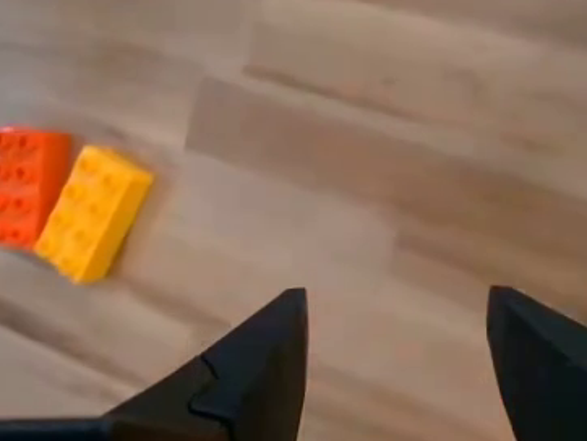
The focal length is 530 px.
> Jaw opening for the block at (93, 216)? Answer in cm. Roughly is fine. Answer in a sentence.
The block at (93, 216) is approximately 4 centimetres in width.
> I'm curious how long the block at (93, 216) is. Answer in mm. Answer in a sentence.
Measured along its longest side, the block at (93, 216) is about 67 millimetres.
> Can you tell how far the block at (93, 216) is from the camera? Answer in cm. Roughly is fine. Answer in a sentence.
In this image, the depth of the block at (93, 216) is roughly 26 centimetres.
